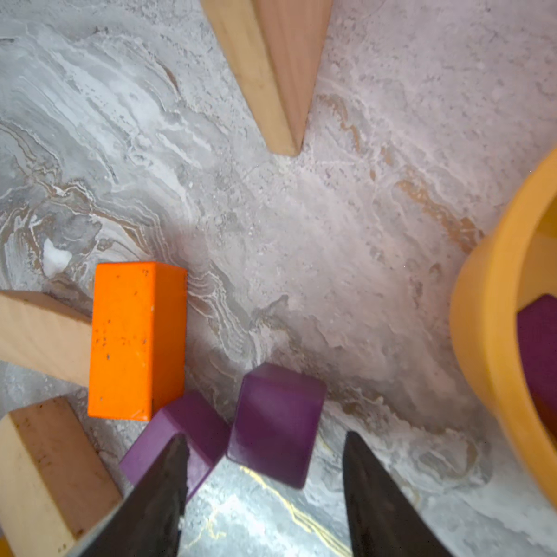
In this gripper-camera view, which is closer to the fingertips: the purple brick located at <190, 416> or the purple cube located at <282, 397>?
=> the purple cube
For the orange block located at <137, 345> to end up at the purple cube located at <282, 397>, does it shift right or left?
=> right
